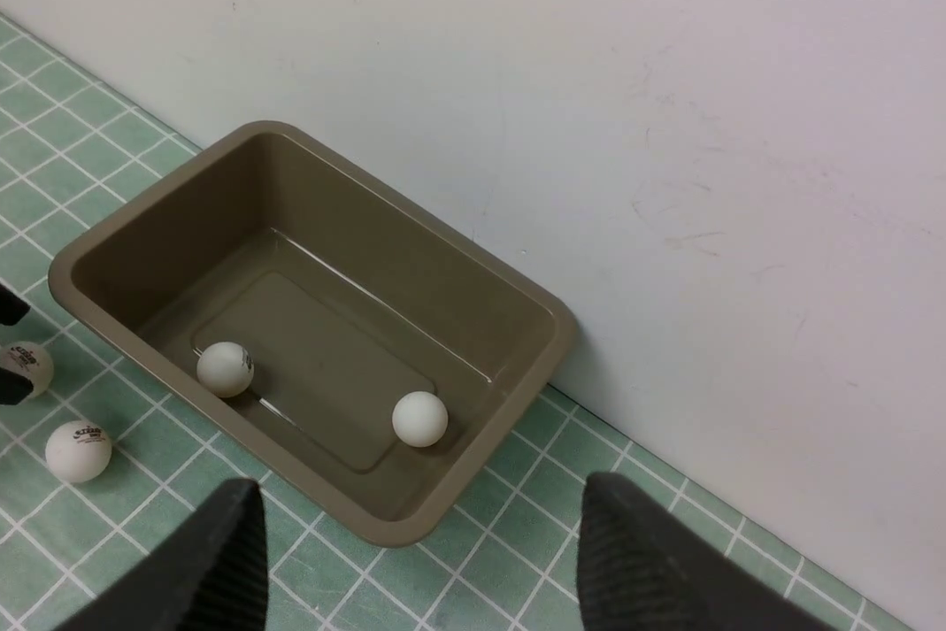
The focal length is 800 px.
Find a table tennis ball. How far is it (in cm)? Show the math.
Position in the image: (419, 411)
Opposite edges: (419, 391), (419, 447)
Apparent size = 447 - 391 = 56 px
Real size ~ 3.9 cm
Depth = focal length * real size / apparent size = 800 * 3.9 / 56 = 55.7 cm
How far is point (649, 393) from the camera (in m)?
0.583
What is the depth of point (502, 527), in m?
0.566
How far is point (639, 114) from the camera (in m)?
0.445
